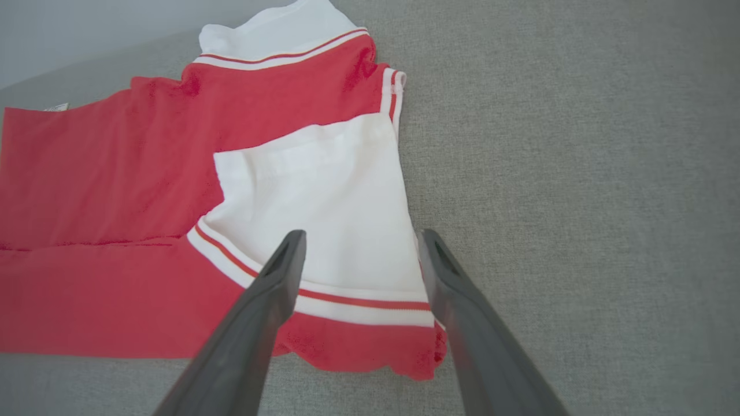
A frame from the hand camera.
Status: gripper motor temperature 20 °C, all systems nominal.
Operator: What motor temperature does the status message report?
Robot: 20 °C
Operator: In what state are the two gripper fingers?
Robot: Open, spread apart
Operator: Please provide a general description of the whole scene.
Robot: A red and white garment with striped trim lies on a plain grey, fabric-like surface. Two dark gripper fingers extend into view from the bottom of the image, on either side of the garment's lower white section.
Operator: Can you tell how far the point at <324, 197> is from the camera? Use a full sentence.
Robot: Relative to the camera, the point at <324, 197> sits at a depth of 0.172 meters.
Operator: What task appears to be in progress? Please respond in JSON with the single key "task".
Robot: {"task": "handling a garment, possibly folding or unfolding it"}
